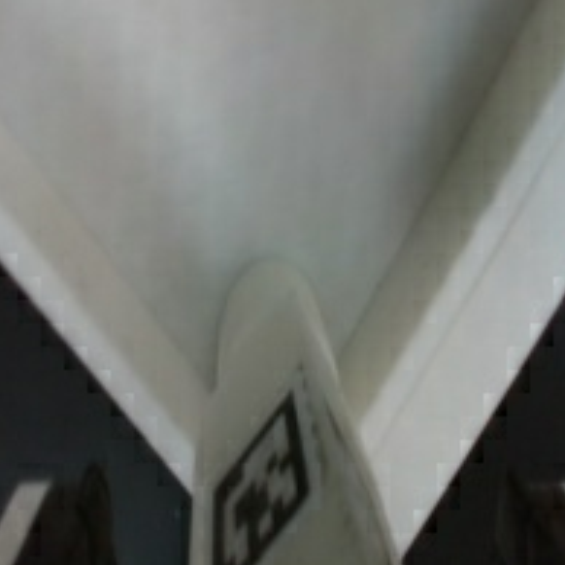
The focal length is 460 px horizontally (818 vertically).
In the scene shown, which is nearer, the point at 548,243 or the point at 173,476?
the point at 548,243

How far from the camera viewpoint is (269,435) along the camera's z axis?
0.298 ft

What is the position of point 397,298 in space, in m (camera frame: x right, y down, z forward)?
(0.035, 0.003, 0.138)

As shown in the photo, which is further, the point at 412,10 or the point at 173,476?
the point at 173,476

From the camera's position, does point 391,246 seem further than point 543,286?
Yes

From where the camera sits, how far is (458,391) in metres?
0.13

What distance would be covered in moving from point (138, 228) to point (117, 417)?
3.7 cm

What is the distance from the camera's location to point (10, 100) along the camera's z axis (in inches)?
5.00

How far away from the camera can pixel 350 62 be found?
0.445 ft

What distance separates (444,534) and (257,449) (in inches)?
4.27

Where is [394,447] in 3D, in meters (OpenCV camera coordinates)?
(0.032, 0.026, 0.131)

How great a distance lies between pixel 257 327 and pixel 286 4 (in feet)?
0.17

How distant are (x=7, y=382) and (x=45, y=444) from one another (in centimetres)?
1.6

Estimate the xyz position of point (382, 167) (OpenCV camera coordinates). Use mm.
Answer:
(31, -20, 143)

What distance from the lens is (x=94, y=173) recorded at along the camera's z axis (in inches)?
5.25

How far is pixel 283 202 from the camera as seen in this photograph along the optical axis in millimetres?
141

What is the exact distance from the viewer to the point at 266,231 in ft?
0.47

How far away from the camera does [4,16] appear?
12.3cm

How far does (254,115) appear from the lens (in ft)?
0.44

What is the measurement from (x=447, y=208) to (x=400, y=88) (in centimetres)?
2.4

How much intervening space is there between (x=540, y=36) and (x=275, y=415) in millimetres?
99
